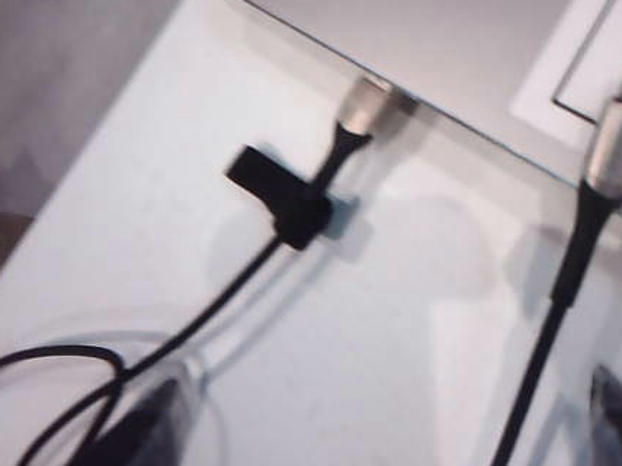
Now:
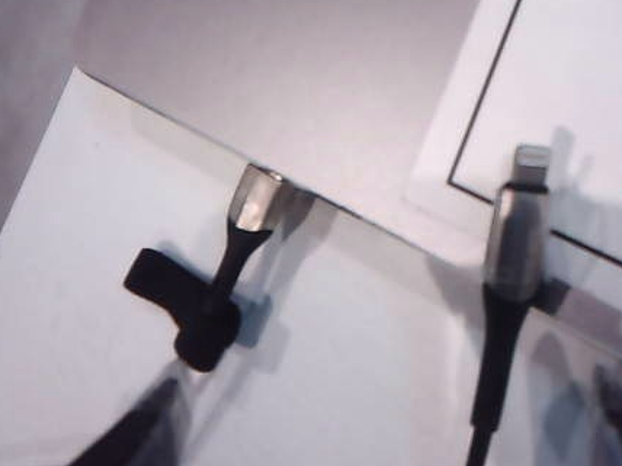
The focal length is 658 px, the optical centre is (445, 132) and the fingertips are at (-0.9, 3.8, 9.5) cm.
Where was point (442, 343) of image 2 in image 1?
[517, 248]
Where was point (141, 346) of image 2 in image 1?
[231, 231]
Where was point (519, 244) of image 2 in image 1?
[618, 149]
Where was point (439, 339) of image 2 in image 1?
[515, 245]
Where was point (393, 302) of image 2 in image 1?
[475, 212]
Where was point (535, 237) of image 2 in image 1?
out of view
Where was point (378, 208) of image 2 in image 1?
[484, 117]
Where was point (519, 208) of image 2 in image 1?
out of view
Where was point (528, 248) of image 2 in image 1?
out of view
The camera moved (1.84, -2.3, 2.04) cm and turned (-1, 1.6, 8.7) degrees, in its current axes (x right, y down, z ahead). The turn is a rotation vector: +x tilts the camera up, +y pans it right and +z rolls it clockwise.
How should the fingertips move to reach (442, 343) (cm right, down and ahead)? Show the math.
Same point in image 1: (517, 248)
Lens distortion: small
Corrected for the turn = (517, 248) rotated by (1, -1.6, -8.7) degrees = (514, 225)
Parallax in y = 225 - 343 = -118 px
Pixels from centre = 225 - 132 = 93 px
Depth = (focal length * move down - pixels from centre * move ahead) / parallax = (658 * (-2.3) - 93 * 2.04) / (-118) = (-1513.4 - 189.72) / (-118) = -1703.12 / (-118) = 14.4 cm
Right of the camera = (x - centre x) * depth / focal length = (442 - 445) * 14.4 / 658 = -0.1 cm
Down from the camera = (y - centre y) * depth / focal length = (343 - 132) * 14.4 / 658 = 4.6 cm
From the fingertips = (right, down, depth) - fingertips = (-0.1, 4.6, 14.4) - (-0.9, 3.8, 9.5) = (0.8, 0.8, 4.9) cm
Between the fingers? no
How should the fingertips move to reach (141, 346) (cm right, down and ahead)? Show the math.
Same point in image 1: (231, 231)
Lens distortion: small
Corrected for the turn = (231, 231) rotated by (1, -1.6, -8.7) degrees = (228, 253)
Parallax in y = 253 - 346 = -93 px
Pixels from centre = 253 - 132 = 121 px
Depth = (focal length * move down - pixels from centre * move ahead) / parallax = (658 * (-2.3) - 121 * 2.04) / (-93) = (-1513.4 - 246.84) / (-93) = -1760.24 / (-93) = 18.9 cm
Right of the camera = (x - centre x) * depth / focal length = (141 - 445) * 18.9 / 658 = -8.7 cm
Down from the camera = (y - centre y) * depth / focal length = (346 - 132) * 18.9 / 658 = 6.1 cm
From the fingertips = (right, down, depth) - fingertips = (-8.7, 6.1, 18.9) - (-0.9, 3.8, 9.5) = (-7.8, 2.3, 9.4) cm
Between the fingers? no
